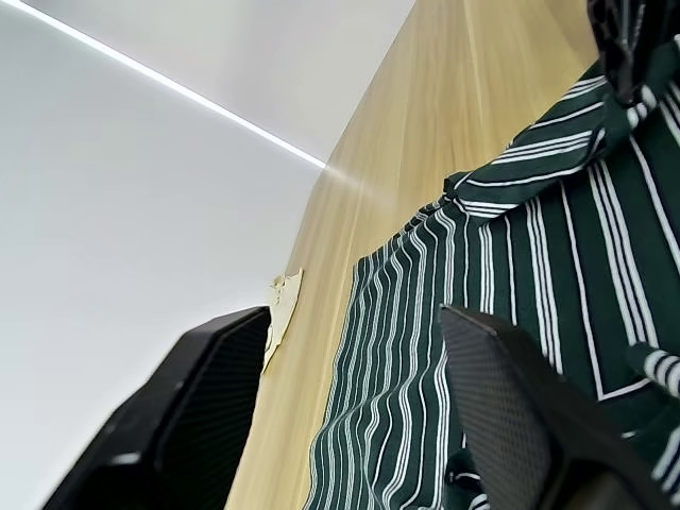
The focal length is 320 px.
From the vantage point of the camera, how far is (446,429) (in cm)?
18.7

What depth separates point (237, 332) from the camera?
77 millimetres

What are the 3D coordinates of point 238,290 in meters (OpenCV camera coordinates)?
(-0.258, 0.034, 0.778)

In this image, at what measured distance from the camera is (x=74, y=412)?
1.839ft

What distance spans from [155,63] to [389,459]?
1.051 m

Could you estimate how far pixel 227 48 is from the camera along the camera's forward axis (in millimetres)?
788

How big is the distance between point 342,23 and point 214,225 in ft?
1.789

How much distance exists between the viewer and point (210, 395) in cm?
6.5

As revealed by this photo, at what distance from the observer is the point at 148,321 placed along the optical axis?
26.33 inches

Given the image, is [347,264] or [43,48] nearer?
[347,264]

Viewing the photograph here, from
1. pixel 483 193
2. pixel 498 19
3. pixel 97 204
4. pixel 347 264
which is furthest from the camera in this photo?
pixel 97 204

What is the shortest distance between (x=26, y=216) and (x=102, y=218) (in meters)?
0.125

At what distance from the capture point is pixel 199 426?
62 mm

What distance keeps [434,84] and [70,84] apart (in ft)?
2.800

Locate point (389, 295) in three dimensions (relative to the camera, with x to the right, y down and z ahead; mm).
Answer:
(44, 19, 320)

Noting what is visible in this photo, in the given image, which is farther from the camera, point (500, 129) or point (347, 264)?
point (347, 264)

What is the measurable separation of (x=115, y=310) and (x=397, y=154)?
2.029 ft

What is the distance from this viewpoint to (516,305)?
0.577ft

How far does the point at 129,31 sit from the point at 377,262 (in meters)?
0.917

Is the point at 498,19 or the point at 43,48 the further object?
the point at 43,48

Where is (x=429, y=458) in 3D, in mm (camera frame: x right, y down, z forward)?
(50, 107, 189)

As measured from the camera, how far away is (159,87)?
33.46 inches

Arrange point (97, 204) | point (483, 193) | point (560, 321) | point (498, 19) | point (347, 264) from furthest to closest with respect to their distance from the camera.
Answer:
point (97, 204)
point (347, 264)
point (498, 19)
point (483, 193)
point (560, 321)
